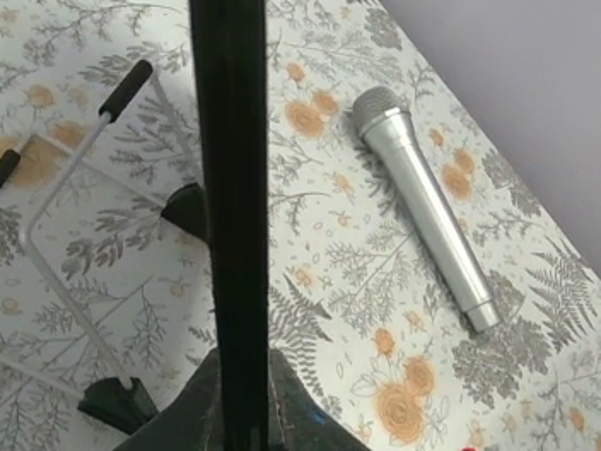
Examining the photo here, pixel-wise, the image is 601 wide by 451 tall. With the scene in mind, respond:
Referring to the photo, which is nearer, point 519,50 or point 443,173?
point 443,173

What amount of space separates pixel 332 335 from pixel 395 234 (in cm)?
13.7

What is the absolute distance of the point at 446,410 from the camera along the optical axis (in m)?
0.516

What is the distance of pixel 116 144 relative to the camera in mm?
465

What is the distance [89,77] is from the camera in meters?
0.482

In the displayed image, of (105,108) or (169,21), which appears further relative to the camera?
(169,21)

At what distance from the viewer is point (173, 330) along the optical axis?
41.4cm

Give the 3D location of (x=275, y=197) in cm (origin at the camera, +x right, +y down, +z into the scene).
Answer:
(-2.0, -2.1, 52.8)

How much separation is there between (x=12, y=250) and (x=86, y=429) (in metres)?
0.113

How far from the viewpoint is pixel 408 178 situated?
59.6 centimetres

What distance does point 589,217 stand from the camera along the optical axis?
0.784 m

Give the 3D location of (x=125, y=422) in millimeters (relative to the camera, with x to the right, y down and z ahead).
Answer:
(-94, 106, 348)

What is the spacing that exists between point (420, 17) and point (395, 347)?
459mm

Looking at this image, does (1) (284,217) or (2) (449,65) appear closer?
(1) (284,217)

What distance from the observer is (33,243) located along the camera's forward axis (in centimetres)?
38.7

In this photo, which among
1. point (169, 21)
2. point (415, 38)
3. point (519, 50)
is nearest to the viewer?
point (169, 21)

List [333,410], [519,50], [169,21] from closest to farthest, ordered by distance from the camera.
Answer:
1. [333,410]
2. [169,21]
3. [519,50]

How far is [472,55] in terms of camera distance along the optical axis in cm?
80.0

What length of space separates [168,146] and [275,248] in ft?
0.357

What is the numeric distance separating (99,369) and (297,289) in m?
0.168

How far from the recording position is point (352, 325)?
504mm

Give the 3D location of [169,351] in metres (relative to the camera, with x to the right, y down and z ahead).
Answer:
(-0.081, 0.077, 0.405)

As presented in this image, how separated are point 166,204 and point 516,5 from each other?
48.9 cm
